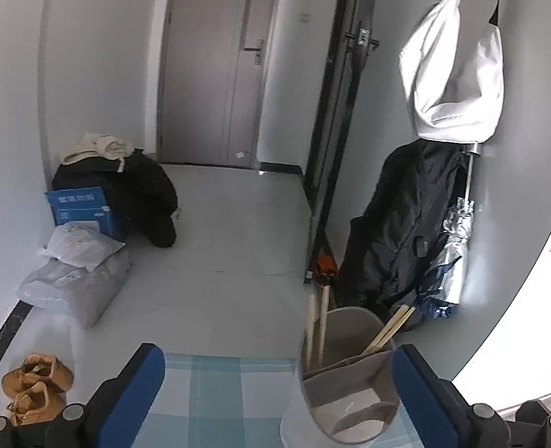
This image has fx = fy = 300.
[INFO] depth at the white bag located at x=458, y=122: 40.3cm
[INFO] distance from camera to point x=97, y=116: 140.7cm
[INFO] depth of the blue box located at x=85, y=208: 107.3cm
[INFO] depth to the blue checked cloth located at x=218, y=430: 30.2cm
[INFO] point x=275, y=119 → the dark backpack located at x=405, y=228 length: 205.5cm
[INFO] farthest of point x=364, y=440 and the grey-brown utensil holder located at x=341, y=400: the grey-brown utensil holder located at x=341, y=400
